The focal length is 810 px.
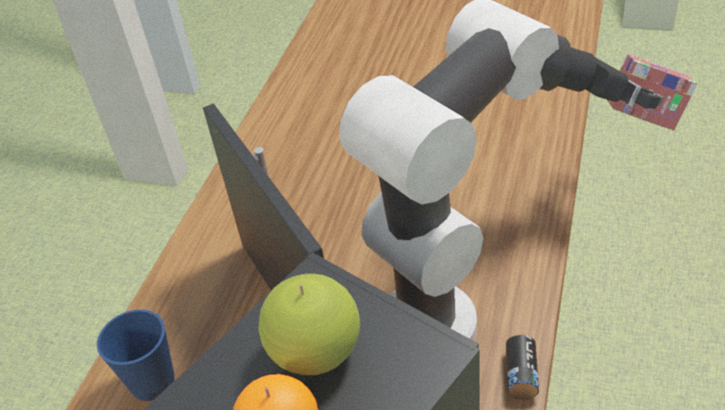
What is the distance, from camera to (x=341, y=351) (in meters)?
0.60

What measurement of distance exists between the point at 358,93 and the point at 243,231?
13.78 inches

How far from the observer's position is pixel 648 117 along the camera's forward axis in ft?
3.16

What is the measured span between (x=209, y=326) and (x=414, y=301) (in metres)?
0.27

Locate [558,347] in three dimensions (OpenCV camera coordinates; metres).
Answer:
(0.404, 0.295, 1.676)

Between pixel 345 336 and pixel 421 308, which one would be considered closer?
pixel 345 336

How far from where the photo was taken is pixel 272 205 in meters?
0.78

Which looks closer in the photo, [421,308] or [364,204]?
[421,308]

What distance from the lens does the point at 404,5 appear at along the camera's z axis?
4.833ft

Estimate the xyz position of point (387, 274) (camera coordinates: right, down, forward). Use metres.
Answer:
(0.031, 0.086, 1.009)

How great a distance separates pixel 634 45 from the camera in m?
2.43

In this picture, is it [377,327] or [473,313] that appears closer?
[377,327]

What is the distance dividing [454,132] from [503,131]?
1.687 ft

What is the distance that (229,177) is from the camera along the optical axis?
0.94 metres

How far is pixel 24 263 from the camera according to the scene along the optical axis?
6.593 ft

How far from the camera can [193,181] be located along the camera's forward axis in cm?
217.2

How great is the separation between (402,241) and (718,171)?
4.867 ft
